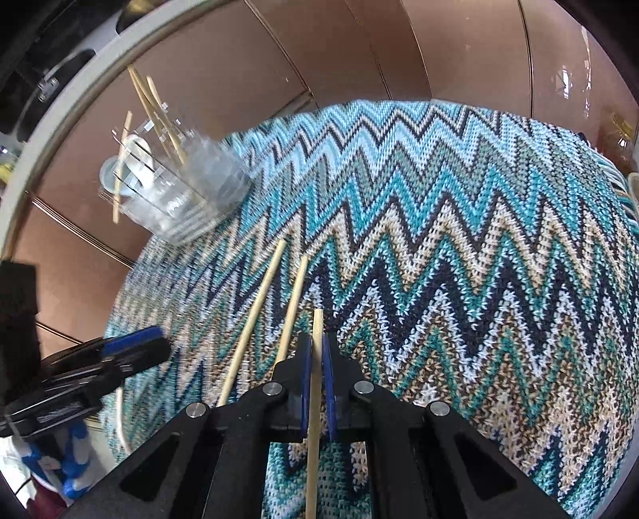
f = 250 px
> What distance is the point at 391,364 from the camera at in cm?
14.4cm.
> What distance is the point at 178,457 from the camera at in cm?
4.3cm.
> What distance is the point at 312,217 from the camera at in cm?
21.1cm.
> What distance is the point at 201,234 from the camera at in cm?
26.9cm.
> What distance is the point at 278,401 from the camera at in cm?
7.4cm.
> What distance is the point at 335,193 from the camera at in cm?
20.6cm.
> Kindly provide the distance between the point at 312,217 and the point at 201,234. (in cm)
14.7cm.
